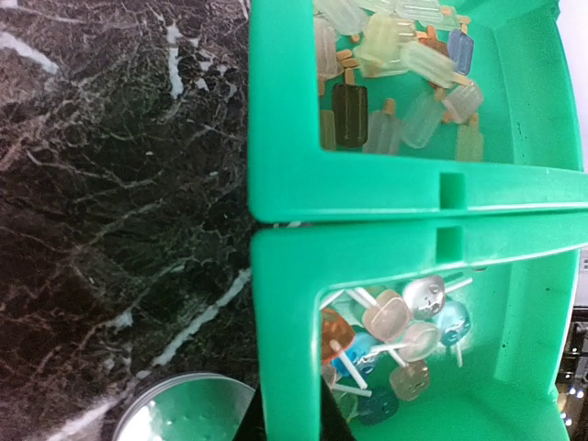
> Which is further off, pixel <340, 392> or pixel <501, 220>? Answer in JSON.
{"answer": "pixel <340, 392>"}
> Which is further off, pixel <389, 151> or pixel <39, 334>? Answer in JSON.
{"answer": "pixel <389, 151>"}
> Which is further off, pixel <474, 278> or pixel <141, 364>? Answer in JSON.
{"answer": "pixel <474, 278>"}
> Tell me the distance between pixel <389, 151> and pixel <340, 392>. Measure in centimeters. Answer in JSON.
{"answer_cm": 11.0}
